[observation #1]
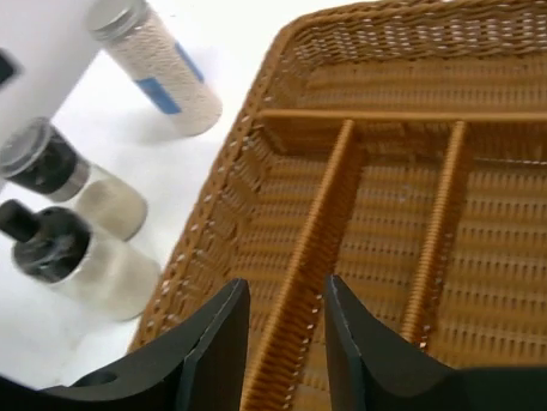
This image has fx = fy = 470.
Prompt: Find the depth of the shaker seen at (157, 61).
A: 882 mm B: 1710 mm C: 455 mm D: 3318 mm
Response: C

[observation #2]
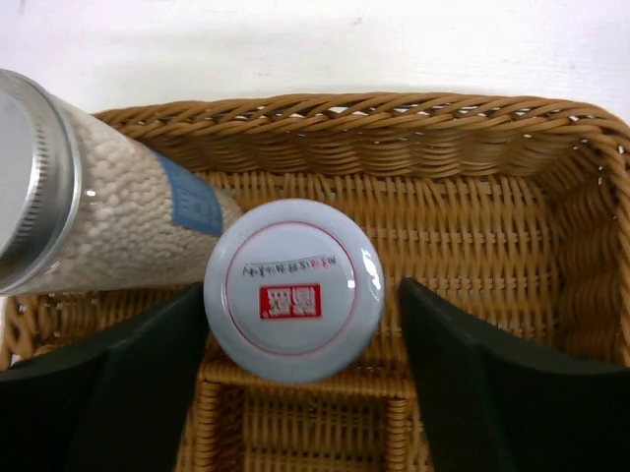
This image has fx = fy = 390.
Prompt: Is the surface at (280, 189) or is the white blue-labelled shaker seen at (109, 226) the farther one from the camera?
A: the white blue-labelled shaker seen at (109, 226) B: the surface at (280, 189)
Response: B

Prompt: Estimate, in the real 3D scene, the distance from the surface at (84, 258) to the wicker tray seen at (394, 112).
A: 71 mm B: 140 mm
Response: B

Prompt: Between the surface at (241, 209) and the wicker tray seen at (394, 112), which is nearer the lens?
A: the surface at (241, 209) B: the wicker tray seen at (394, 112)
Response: B

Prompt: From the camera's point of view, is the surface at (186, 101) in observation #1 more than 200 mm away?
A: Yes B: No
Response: A

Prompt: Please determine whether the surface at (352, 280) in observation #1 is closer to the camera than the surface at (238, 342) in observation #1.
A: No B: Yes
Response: A

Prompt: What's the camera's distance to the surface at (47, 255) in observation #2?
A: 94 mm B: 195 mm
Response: A

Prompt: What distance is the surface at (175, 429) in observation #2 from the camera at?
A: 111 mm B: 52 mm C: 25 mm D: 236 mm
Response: A

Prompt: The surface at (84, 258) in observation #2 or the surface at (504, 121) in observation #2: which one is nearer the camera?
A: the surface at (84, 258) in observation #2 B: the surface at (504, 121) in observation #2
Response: A

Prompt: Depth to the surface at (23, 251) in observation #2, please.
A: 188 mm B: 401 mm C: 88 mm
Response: C

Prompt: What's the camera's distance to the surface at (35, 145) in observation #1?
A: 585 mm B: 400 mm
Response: B

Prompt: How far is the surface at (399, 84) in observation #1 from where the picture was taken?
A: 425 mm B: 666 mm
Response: A

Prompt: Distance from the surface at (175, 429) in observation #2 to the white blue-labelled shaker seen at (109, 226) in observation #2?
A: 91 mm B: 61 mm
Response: B

